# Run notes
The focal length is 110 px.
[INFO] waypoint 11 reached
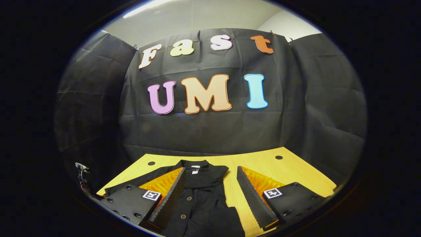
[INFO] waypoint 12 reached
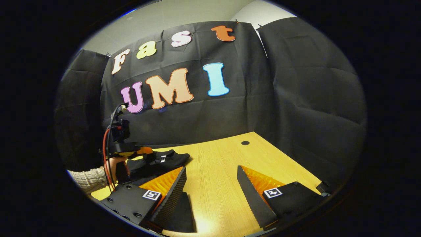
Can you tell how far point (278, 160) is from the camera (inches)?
17.2 in
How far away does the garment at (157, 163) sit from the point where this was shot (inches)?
21.5 in
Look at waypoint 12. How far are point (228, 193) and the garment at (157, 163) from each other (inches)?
16.7 in
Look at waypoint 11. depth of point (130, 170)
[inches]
18.6 in
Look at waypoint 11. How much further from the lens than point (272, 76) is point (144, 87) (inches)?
6.9 in
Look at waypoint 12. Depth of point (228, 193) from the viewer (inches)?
12.8 in
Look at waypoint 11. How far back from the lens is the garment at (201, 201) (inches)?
12.9 in
